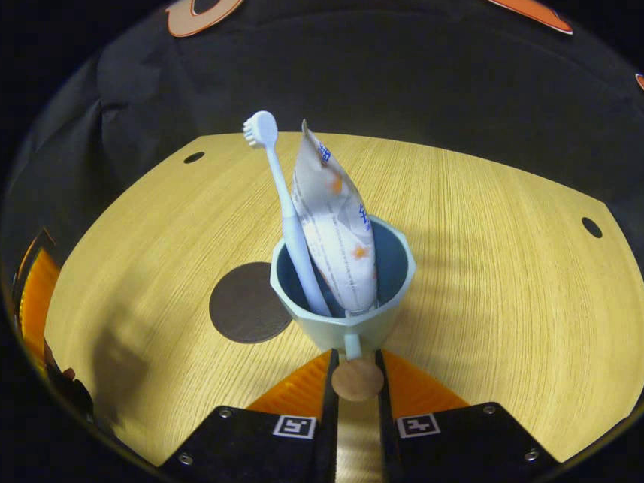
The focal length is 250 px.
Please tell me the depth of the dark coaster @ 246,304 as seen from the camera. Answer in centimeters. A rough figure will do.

24 centimeters

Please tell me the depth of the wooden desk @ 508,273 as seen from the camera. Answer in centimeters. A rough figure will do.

22 centimeters

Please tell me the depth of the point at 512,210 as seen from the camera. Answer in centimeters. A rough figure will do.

30 centimeters

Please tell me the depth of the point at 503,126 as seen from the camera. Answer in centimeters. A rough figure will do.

31 centimeters

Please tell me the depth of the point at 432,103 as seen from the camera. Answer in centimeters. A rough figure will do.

35 centimeters

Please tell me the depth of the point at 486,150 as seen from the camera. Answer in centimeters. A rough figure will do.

38 centimeters

